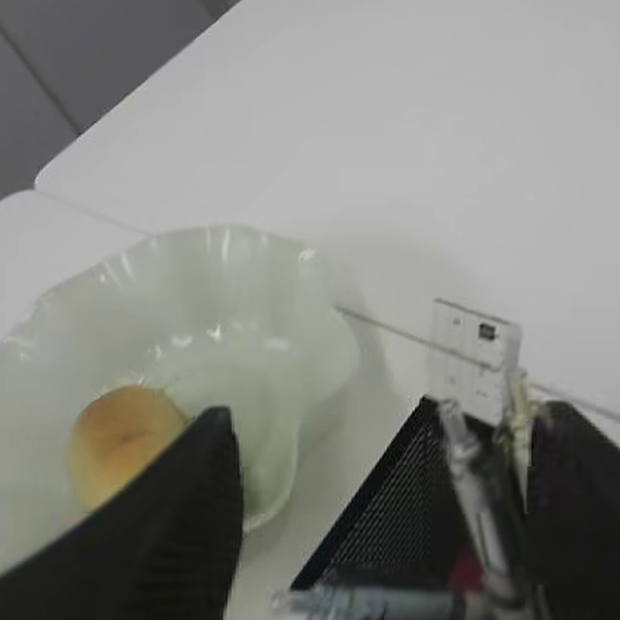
The ruler at column 473, row 353 lies to the gripper's right.
The remaining forward travel before the fingers are even with the ruler at column 473, row 353 is 8.2 cm.
